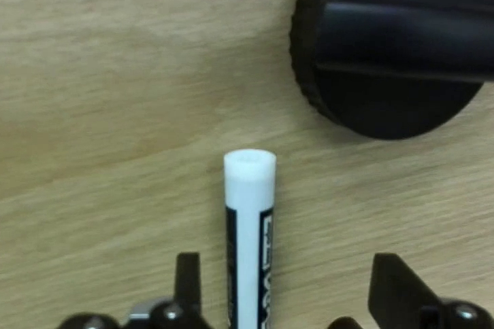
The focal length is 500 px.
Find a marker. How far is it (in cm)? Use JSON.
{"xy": [248, 163], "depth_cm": 17.1}
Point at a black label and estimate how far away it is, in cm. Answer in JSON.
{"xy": [267, 217], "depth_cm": 18.1}
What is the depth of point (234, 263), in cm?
18.7
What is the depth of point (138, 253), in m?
0.196
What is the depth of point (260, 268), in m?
0.187
